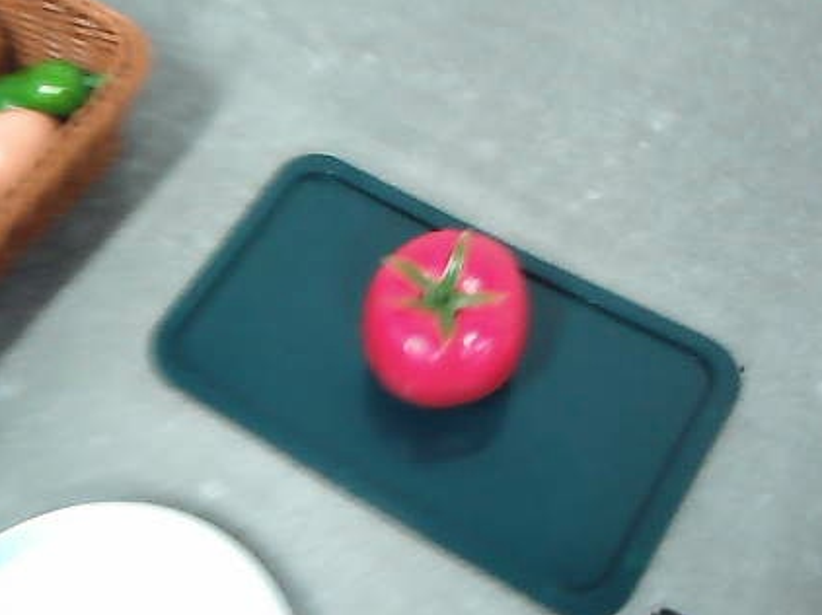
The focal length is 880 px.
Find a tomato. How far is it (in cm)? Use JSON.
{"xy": [448, 310], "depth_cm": 38.4}
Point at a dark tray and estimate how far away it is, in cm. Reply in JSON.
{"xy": [552, 481], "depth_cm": 41.9}
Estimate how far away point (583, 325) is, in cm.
45.0
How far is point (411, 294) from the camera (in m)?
0.39
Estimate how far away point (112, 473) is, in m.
0.44
